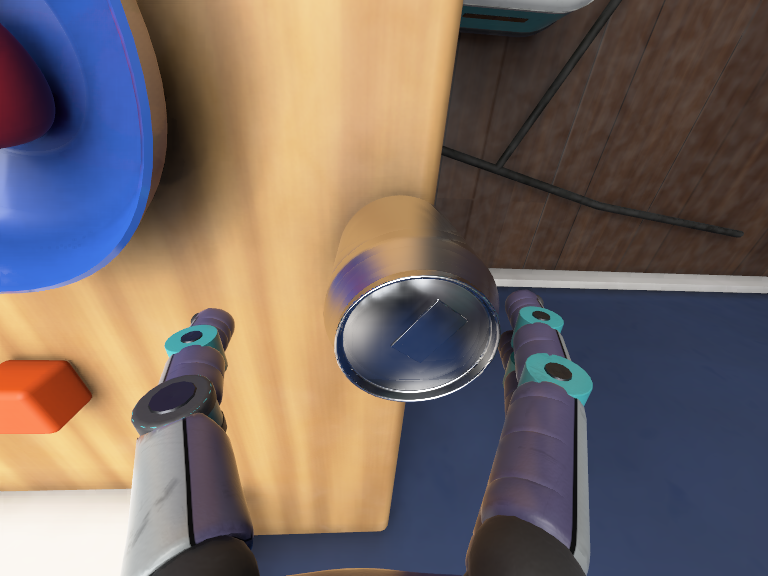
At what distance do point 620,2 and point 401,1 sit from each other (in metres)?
1.02

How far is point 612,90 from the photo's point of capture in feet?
2.65

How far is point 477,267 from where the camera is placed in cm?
9.1

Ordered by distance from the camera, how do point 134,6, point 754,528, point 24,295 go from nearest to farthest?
point 134,6
point 24,295
point 754,528

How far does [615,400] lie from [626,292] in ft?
2.14

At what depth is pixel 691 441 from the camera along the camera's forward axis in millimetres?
542

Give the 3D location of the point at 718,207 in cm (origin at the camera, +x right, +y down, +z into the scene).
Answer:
(121.7, -29.3, 100.2)

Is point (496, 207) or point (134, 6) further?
point (496, 207)

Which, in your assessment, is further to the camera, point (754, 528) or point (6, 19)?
point (754, 528)

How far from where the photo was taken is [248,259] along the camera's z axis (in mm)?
171

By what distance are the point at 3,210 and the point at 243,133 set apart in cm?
12.2

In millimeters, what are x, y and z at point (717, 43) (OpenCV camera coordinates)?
(922, -676, 761)

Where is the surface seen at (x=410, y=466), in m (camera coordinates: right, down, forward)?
(0.046, 0.307, 0.474)

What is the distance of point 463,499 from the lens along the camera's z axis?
436 mm

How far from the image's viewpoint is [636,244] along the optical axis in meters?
1.06

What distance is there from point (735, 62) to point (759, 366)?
2.804 feet

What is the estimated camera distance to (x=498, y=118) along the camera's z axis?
32.68 inches

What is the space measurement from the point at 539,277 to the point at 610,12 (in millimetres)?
744

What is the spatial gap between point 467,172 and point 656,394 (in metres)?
0.77

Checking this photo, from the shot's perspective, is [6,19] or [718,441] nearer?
[6,19]

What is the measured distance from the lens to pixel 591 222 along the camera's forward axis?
3.316 ft

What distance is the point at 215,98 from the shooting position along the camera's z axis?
0.13m

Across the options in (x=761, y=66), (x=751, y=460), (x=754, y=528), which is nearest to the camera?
(x=754, y=528)
